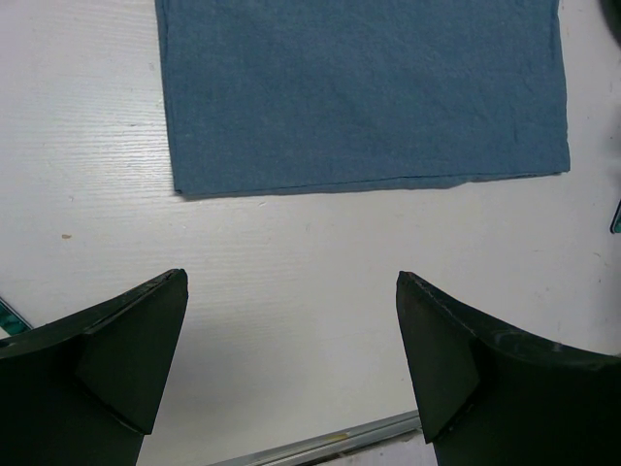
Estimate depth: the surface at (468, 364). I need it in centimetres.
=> Close to 8.3cm.
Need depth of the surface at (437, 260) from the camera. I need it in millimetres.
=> It's about 416mm away.
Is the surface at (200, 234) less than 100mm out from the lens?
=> nope
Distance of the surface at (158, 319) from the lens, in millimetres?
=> Roughly 123mm from the viewpoint.
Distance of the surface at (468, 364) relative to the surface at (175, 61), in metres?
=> 0.326m or so.
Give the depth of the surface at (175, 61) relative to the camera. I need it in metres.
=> 0.317m or so.
